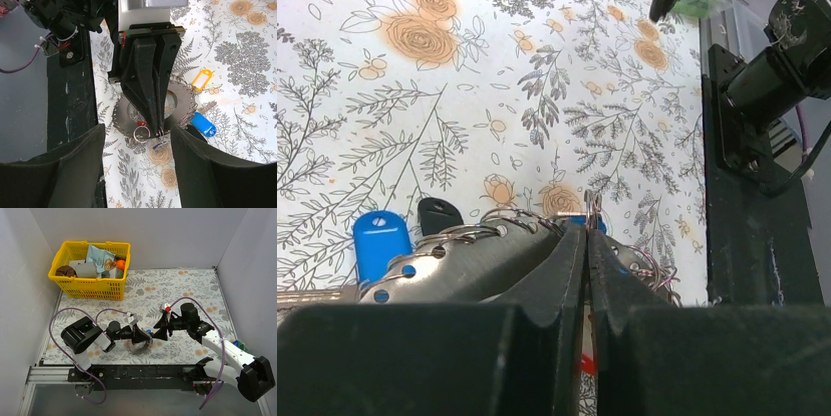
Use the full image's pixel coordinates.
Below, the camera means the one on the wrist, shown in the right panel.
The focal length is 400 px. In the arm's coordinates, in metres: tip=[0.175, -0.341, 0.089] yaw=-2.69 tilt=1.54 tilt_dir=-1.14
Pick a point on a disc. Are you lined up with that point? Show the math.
Disc: pixel (448, 262)
Spot straight below the gripper: (521, 300)
Offset right in the picture ≈ -0.045 m
Offset up in the picture ≈ -0.013 m, after correcting for the viewing angle (in raw pixels, the point is above the landing spot)
Picture right, in the arm's axes = (cos(yaw), sin(yaw)) = (cos(-2.69), sin(-2.69)) = (-0.900, -0.436)
Picture up, in the arm's axes = (-sin(yaw), cos(yaw)) = (0.436, -0.900)
Move = offset right · picture right + offset up · picture up = -0.045 · (-0.900, -0.436) + (-0.013) · (0.436, -0.900) = (0.035, 0.031) m
New position = tip + move = (0.175, -0.341) + (0.035, 0.031) = (0.210, -0.310) m
Distance to move = √(0.035² + 0.031²) = 0.047 m
Lined up (within 0.02 m)? 0.047 ≥ 0.02, so no
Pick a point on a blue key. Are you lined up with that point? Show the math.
Blue key: pixel (381, 240)
Spot straight below the gripper: (521, 300)
Offset right in the picture ≈ -0.071 m
Offset up in the picture ≈ 0.010 m
Picture right, in the arm's axes = (cos(yaw), sin(yaw)) = (cos(-2.69), sin(-2.69)) = (-0.900, -0.436)
Picture up, in the arm's axes = (-sin(yaw), cos(yaw)) = (0.436, -0.900)
Move = offset right · picture right + offset up · picture up = -0.071 · (-0.900, -0.436) + 0.010 · (0.436, -0.900) = (0.068, 0.022) m
New position = tip + move = (0.175, -0.341) + (0.068, 0.022) = (0.243, -0.319) m
Distance to move = √(0.068² + 0.022²) = 0.071 m
Lined up (within 0.02 m)? 0.071 ≥ 0.02, so no
